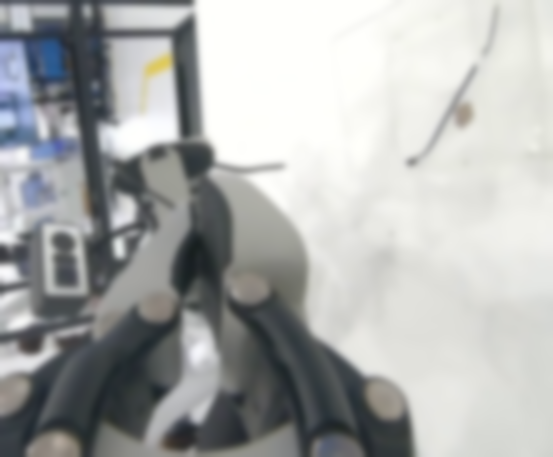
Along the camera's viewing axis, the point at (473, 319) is 10.2 in out.
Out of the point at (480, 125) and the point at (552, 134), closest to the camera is the point at (552, 134).
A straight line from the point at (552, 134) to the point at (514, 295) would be 3.5 in long.
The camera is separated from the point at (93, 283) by 10.3 in.
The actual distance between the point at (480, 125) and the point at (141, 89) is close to 122.9 in.
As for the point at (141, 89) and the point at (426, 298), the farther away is the point at (141, 89).
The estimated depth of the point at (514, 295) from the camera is 9.2 in.
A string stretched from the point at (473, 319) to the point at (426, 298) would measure 1.3 in.
